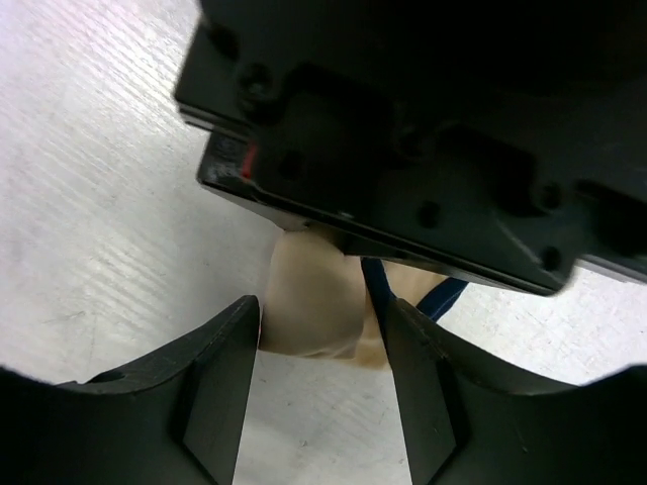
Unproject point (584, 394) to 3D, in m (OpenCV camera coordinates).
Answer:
(0.028, 0.016, 0.041)

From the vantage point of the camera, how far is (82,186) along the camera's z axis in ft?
0.45

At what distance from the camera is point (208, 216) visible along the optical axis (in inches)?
5.86

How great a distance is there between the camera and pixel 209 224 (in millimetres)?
150

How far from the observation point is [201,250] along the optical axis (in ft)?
0.49

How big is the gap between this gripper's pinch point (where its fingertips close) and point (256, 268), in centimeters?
2.5

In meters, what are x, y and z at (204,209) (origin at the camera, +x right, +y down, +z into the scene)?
(-0.043, -0.012, 0.148)

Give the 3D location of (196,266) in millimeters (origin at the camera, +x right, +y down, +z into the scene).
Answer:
(-47, 9, 150)

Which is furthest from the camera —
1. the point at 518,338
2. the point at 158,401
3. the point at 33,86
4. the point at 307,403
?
the point at 518,338

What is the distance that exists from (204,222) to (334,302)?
57mm

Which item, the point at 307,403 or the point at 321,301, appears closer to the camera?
the point at 321,301

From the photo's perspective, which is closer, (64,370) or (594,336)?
(64,370)

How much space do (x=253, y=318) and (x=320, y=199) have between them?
99mm

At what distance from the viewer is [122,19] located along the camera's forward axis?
13.3 cm

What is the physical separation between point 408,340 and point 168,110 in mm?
112

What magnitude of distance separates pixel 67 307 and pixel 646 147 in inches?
6.47

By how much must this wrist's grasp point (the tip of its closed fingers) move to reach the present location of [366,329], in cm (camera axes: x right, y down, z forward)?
(2.1, 1.7, 1.2)

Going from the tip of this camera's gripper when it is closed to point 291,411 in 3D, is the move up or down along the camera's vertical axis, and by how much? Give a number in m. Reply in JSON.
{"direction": "down", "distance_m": 0.054}

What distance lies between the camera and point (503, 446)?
0.06m

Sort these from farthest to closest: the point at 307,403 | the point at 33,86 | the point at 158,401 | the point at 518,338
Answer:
the point at 518,338 > the point at 307,403 > the point at 33,86 > the point at 158,401

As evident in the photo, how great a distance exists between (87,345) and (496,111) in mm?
154

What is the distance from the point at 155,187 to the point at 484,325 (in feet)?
0.51

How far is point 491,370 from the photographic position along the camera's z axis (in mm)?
72

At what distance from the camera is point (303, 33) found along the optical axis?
43 mm

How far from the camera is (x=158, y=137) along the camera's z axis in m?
0.14

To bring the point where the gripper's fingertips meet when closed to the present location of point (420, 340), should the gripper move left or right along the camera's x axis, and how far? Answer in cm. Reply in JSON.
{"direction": "right", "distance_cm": 2.6}

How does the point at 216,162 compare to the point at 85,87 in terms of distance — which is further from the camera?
the point at 85,87
